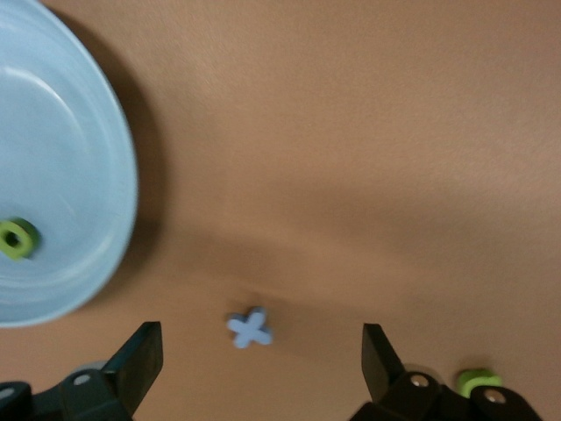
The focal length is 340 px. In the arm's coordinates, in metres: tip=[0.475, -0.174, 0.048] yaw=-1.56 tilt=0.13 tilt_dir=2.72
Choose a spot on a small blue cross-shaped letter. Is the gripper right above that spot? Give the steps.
Small blue cross-shaped letter: at (252, 327)
Spot straight below the gripper: (272, 292)
Error right in the image: about -0.012 m
Error up in the image: about -0.022 m
Image right, in the arm's axes = (cos(yaw), sin(yaw)) = (cos(-1.56), sin(-1.56)) = (0.011, -1.000)
Image up, in the arm's axes = (-sin(yaw), cos(yaw)) = (1.000, 0.011)
Move = error right * image right + error up * image up = -0.012 * (0.011, -1.000) + (-0.022) * (1.000, 0.011) = (-0.022, 0.012) m
New position = tip + move = (0.475, -0.174) + (-0.022, 0.012) = (0.453, -0.162) m
Distance to move = sqrt((-0.022)^2 + 0.012^2) = 0.025 m
Lined up (within 0.02 m)? 0.025 >= 0.02, so no
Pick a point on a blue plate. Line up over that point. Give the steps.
Blue plate: at (61, 158)
Spot straight below the gripper: (272, 292)
Error right in the image: about -0.124 m
Error up in the image: about 0.088 m
Image right, in the arm's axes = (cos(yaw), sin(yaw)) = (cos(-1.56), sin(-1.56)) = (0.011, -1.000)
Image up, in the arm's axes = (-sin(yaw), cos(yaw)) = (1.000, 0.011)
Move = error right * image right + error up * image up = -0.124 * (0.011, -1.000) + 0.088 * (1.000, 0.011) = (0.087, 0.125) m
New position = tip + move = (0.475, -0.174) + (0.087, 0.125) = (0.562, -0.049) m
Distance to move = sqrt(0.087^2 + 0.125^2) = 0.152 m
Lined up before the move (within 0.02 m)? 0.152 >= 0.02, so no
